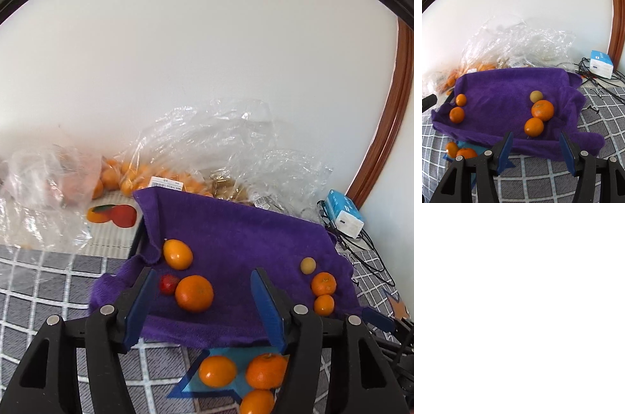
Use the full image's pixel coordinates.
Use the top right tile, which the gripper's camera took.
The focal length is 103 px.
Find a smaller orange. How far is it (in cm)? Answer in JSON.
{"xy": [534, 126], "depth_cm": 16.2}
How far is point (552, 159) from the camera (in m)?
0.148
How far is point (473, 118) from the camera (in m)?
0.204
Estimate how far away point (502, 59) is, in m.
0.307
